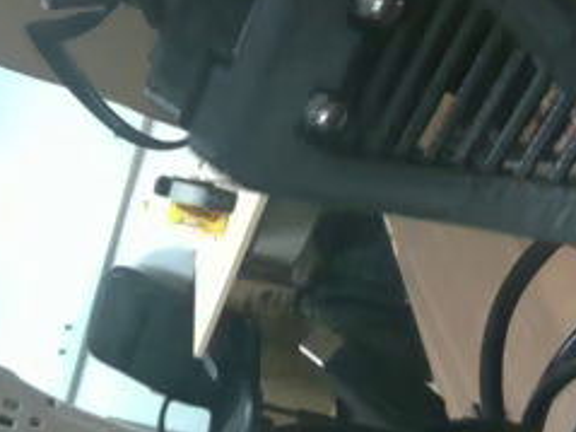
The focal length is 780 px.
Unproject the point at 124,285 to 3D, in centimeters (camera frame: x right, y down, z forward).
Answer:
(-57.5, 24.5, 268.0)

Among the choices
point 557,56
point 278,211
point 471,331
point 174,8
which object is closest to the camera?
point 557,56

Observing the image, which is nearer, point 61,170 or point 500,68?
point 500,68

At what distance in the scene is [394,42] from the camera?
0.436 feet

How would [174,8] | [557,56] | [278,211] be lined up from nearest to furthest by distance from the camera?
[557,56], [174,8], [278,211]

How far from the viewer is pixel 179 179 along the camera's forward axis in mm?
2252

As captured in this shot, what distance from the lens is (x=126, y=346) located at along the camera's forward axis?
2.665m

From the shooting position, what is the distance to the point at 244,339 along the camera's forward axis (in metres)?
2.559

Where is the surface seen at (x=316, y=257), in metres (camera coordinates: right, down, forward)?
(0.080, 0.125, 2.383)

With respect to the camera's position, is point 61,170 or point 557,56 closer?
point 557,56

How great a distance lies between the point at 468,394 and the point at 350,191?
0.516m

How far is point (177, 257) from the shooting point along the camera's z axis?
2672 mm

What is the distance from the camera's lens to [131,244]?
268.0 cm

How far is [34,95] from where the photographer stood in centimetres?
242.0

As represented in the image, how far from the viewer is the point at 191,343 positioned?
2544 mm

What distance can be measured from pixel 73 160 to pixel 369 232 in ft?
3.373

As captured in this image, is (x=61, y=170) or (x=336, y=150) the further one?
(x=61, y=170)

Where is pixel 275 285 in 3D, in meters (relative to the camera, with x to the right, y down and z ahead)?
(-0.047, 0.237, 2.648)

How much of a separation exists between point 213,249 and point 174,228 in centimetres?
22.8

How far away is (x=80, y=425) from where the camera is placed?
0.372 m

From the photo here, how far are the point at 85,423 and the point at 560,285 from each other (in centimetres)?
33.4

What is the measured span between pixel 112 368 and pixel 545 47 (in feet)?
8.922

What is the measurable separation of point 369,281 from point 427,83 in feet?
6.702
